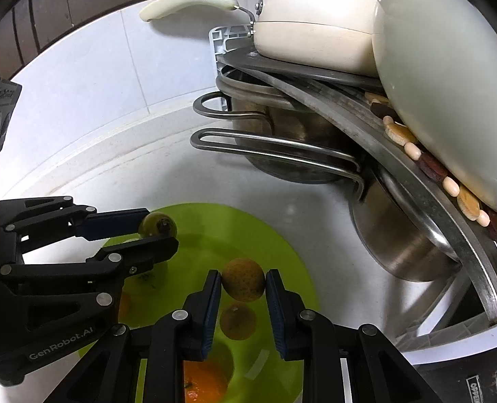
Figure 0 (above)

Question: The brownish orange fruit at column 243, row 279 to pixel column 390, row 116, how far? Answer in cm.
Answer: 13.0 cm

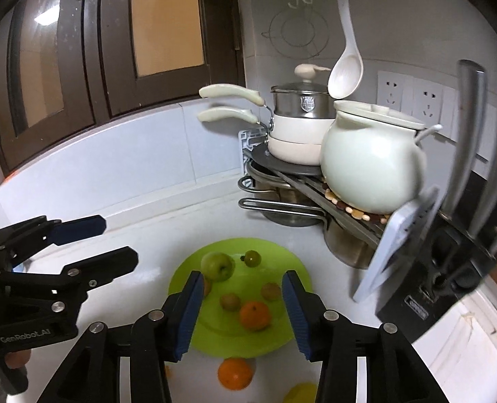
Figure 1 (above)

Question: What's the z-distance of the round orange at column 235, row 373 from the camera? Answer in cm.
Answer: 17.1 cm

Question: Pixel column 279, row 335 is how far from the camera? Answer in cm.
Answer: 22.7 cm

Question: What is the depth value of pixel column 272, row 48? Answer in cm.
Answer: 39.5 cm

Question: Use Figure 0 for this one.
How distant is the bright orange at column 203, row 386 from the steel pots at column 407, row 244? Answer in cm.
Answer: 18.3 cm

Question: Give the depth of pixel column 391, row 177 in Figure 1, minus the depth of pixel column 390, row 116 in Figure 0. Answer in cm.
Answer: 9.6 cm

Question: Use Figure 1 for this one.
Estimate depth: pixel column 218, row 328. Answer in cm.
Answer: 24.9 cm

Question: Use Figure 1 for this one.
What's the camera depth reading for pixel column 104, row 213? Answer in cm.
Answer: 43.7 cm

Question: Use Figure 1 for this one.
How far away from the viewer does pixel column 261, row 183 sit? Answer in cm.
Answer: 41.7 cm

